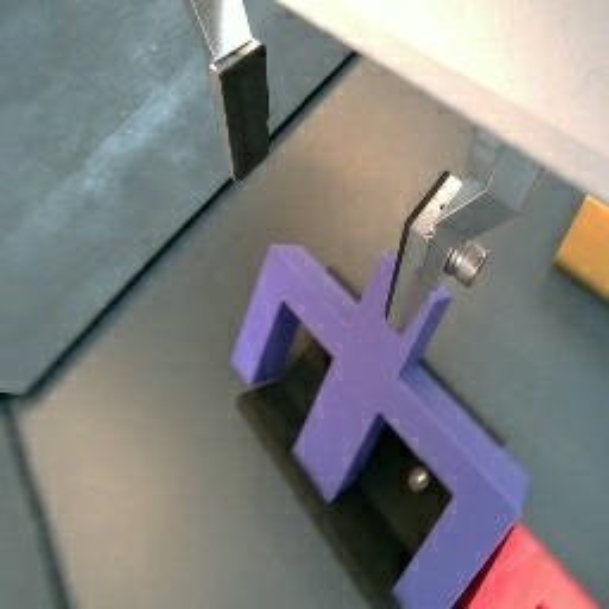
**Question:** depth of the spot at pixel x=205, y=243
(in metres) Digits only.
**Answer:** 0.328

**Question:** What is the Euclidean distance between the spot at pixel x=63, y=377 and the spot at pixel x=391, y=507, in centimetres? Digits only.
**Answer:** 26.8

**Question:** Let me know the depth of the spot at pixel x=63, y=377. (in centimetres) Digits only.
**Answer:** 30.5

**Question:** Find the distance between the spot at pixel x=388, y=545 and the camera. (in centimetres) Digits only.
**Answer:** 20.1

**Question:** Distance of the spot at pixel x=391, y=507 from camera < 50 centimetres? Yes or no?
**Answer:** yes

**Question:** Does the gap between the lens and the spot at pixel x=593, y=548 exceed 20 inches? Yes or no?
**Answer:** no

